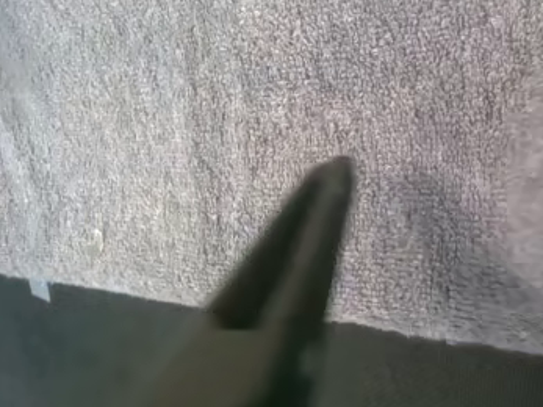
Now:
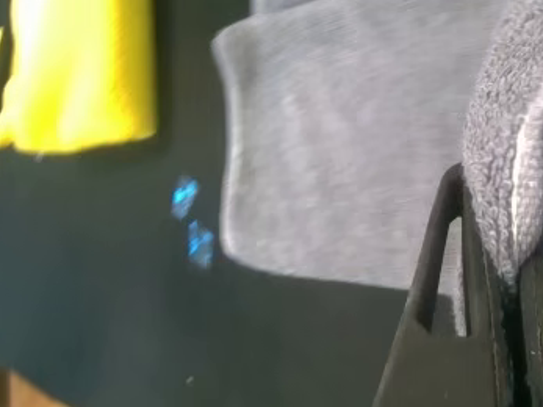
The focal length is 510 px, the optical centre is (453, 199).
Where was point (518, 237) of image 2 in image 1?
moved
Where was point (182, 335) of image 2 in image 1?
[43, 379]
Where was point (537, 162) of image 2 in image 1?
moved
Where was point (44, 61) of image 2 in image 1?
out of view
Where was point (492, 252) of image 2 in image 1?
moved
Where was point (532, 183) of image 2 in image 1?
moved
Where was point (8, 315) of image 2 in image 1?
out of view
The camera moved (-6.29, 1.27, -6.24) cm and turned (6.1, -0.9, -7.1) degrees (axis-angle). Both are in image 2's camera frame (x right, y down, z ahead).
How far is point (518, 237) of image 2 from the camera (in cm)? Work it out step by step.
Match in image 1: it moved, so can't triangulate
Depth by eye: about 10.2 cm
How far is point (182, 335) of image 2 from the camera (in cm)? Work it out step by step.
Match in image 1: (43, 379)
Lens distortion: too large to triangulate
Depth by eye: about 35.5 cm
